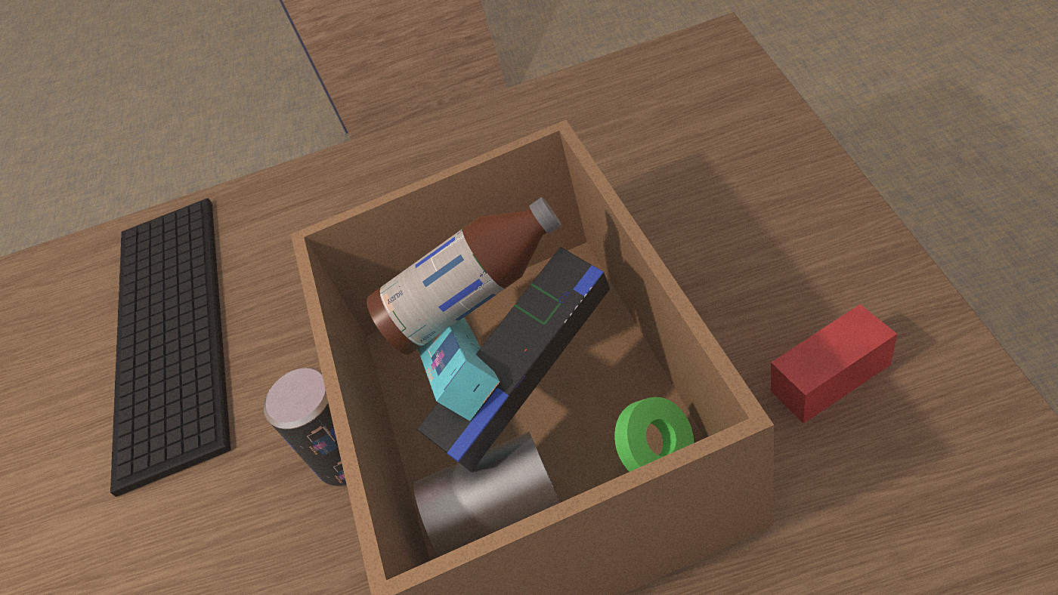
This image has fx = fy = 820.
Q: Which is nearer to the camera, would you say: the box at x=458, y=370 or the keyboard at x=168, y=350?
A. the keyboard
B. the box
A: B. the box
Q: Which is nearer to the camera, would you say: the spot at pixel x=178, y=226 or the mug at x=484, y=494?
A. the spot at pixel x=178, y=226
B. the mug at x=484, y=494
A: B. the mug at x=484, y=494
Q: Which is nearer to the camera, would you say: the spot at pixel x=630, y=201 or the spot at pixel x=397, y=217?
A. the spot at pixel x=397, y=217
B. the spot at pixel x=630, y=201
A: A. the spot at pixel x=397, y=217
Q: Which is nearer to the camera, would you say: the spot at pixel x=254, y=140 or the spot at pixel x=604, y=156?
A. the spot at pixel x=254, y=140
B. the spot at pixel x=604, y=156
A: B. the spot at pixel x=604, y=156
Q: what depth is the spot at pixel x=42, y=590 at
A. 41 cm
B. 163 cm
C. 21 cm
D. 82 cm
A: D. 82 cm
